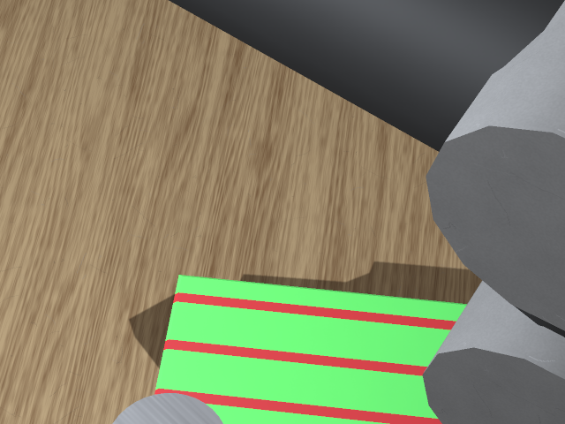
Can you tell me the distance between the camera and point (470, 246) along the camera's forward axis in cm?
41.7

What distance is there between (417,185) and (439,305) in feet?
2.924

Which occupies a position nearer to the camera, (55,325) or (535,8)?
(535,8)

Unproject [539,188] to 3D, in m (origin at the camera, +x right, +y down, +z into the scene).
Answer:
(0.069, -0.006, 0.380)

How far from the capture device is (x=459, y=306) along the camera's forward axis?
2.349 ft

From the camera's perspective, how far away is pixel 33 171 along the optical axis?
5.309 feet

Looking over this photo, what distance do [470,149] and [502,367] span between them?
0.101 meters

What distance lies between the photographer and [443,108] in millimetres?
415

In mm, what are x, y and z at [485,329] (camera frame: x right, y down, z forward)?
(66, 38, 461)

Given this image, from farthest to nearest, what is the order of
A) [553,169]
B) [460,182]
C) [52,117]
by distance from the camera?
[52,117]
[460,182]
[553,169]

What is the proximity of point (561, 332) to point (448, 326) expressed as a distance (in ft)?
0.855

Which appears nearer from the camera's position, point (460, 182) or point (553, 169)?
point (553, 169)

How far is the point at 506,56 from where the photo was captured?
40.1cm

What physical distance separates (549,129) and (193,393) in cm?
36.2

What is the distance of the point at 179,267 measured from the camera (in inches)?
60.59

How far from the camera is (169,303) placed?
151.2 cm

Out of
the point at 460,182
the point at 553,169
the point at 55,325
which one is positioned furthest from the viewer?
the point at 55,325

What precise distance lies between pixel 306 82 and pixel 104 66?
0.246 metres

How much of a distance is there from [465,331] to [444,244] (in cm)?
108.9

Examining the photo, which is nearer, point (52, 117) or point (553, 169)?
point (553, 169)

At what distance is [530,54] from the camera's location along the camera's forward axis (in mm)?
392

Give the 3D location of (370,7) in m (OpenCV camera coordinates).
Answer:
(0.026, -0.061, 0.424)

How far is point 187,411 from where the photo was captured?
345 mm
